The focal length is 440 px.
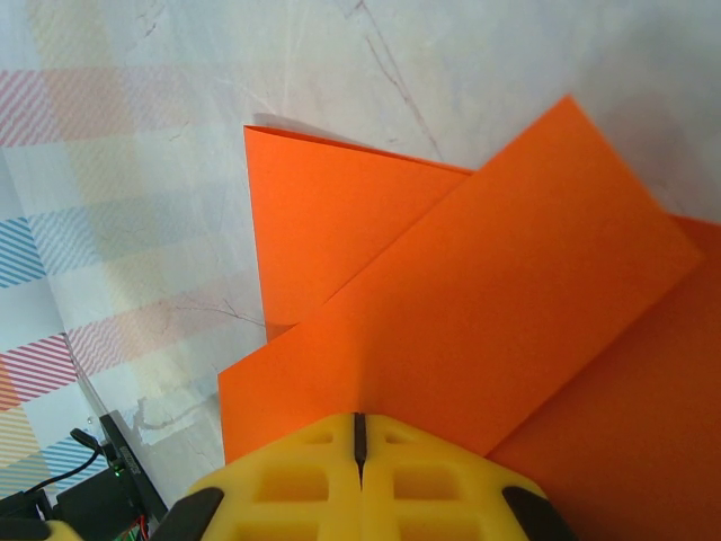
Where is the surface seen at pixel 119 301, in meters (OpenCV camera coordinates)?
(-0.135, 0.017, 0.253)

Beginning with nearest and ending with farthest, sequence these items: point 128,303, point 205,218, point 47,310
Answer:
1. point 205,218
2. point 128,303
3. point 47,310

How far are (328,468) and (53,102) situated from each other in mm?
250

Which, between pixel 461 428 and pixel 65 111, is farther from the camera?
pixel 65 111

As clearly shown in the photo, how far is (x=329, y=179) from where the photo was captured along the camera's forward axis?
77mm

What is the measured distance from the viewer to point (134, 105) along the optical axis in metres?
0.141

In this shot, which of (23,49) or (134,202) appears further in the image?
(23,49)

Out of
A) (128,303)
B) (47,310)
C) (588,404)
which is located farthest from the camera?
(47,310)

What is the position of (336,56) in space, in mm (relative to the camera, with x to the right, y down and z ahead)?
(-3, -34, 69)

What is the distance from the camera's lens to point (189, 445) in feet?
0.762

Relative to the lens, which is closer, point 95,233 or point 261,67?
point 261,67

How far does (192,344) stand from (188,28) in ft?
0.374

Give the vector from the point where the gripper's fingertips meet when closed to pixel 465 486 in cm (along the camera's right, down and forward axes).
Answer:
(1.5, -0.4, -2.8)

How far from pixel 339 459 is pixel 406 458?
11 mm

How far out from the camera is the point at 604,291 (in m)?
0.049

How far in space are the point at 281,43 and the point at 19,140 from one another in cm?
39.6

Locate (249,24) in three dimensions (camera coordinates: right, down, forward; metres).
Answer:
(-0.020, -0.047, 0.083)

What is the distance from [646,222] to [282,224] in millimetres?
66

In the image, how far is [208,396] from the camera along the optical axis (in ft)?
0.583

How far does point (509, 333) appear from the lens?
6.1 cm

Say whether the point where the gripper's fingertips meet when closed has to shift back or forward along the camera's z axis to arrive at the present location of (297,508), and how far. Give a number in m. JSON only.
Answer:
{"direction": "back", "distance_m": 0.034}

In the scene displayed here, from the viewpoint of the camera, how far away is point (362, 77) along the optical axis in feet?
0.217

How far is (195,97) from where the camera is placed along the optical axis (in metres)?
0.108

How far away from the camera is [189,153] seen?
121 millimetres

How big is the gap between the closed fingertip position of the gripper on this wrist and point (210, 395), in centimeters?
10.3

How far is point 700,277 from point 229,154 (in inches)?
3.65

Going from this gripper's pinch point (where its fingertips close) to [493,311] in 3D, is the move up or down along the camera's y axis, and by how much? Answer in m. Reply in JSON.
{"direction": "up", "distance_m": 0.030}
